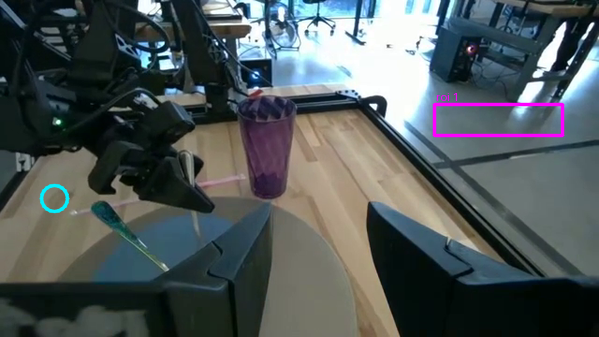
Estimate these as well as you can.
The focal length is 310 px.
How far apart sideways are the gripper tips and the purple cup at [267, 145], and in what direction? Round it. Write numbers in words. left six centimetres
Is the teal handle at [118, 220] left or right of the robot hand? left
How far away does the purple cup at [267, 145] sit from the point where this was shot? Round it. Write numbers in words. forty-five centimetres
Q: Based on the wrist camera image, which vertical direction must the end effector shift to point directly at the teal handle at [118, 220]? down
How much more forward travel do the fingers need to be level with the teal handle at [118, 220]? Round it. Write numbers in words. twenty-two centimetres
